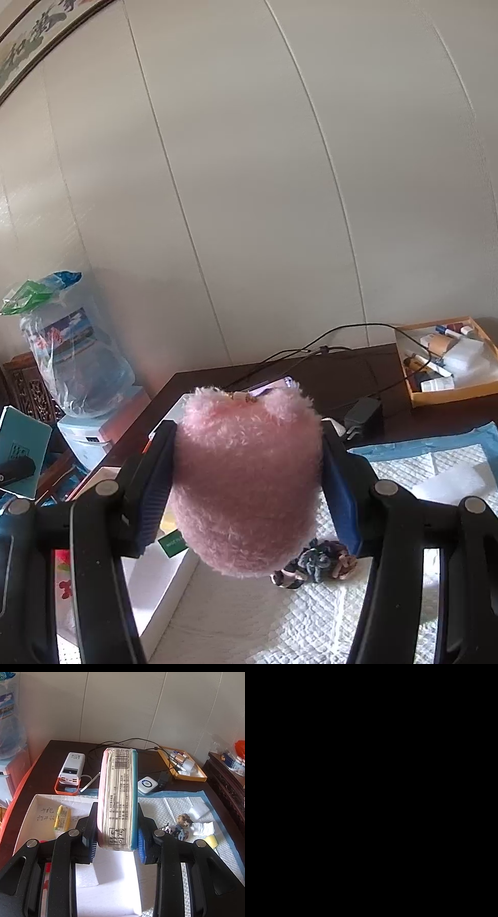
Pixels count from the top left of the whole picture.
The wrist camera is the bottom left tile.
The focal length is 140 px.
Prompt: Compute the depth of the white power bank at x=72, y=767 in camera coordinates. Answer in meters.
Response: 0.471 meters.

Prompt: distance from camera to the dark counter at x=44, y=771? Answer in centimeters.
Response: 48.9 centimeters.

